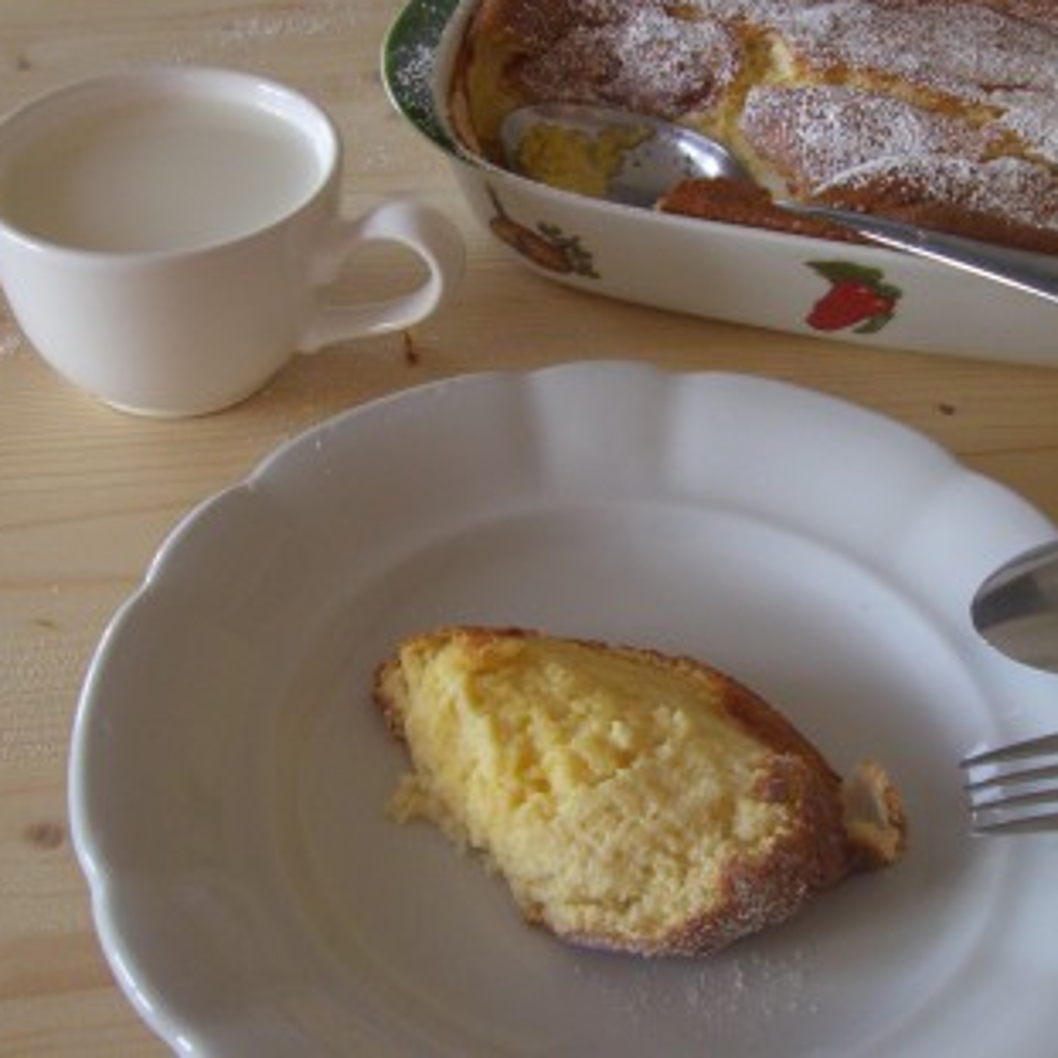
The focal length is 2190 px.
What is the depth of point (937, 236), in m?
0.61
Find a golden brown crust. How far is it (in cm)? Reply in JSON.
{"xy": [913, 93], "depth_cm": 67.5}
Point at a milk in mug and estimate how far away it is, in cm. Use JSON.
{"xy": [161, 175], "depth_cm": 60.8}
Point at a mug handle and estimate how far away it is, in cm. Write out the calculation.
Position in the image: (392, 307)
Edges: (301, 352), (447, 219)
Apparent size = sqrt((447 - 301)^2 + (352 - 219)^2) = 197 px
Actual size ≈ 5.6 cm
Depth = focal length * actual size / apparent size = 2190 * 5.6 / 197 = 62.3 cm
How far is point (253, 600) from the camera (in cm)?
54.6
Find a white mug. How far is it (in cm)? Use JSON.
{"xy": [185, 236], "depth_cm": 58.9}
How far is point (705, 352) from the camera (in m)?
0.66
